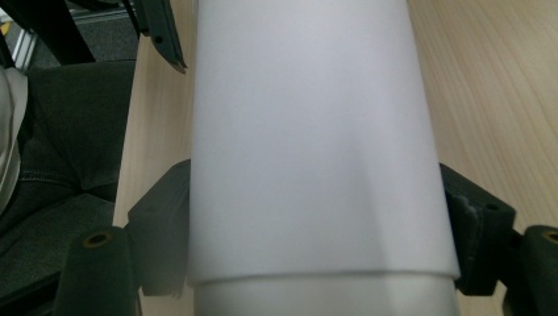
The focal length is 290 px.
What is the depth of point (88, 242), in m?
0.06
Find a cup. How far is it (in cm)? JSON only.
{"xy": [316, 144], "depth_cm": 6.4}
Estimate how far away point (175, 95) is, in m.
0.28
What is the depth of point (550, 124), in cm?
24.4
